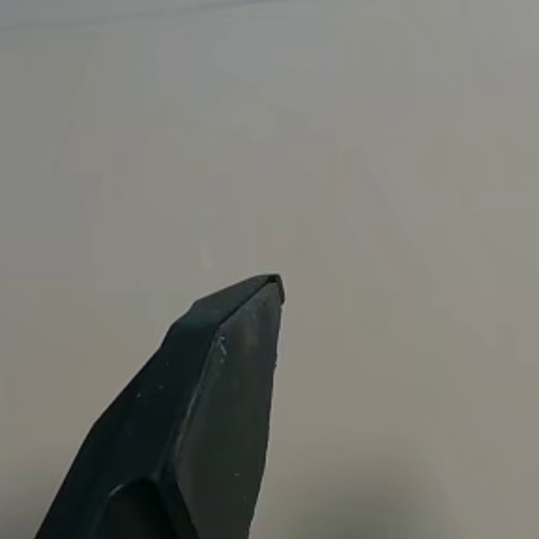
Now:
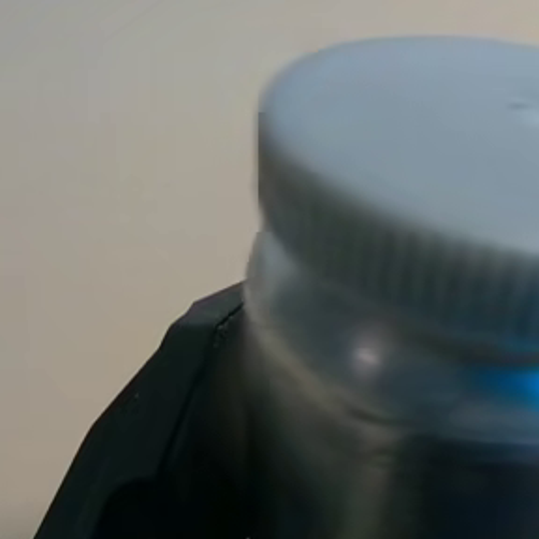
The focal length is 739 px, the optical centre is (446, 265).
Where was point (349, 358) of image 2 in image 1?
out of view
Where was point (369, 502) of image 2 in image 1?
out of view
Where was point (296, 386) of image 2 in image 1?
out of view
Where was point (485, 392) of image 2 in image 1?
out of view
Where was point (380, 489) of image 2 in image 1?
out of view
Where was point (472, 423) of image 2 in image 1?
out of view
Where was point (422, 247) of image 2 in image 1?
out of view
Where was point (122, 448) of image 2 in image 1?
on the gripper
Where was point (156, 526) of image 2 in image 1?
on the gripper
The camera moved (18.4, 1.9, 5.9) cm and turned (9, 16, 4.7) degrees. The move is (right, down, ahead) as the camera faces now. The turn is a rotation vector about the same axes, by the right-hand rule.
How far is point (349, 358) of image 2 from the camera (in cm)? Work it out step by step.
In image 1: out of view, so can't triangulate
Depth ≈ 8.0 cm
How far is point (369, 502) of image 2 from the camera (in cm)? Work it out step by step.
In image 1: out of view, so can't triangulate
Depth ≈ 8.3 cm
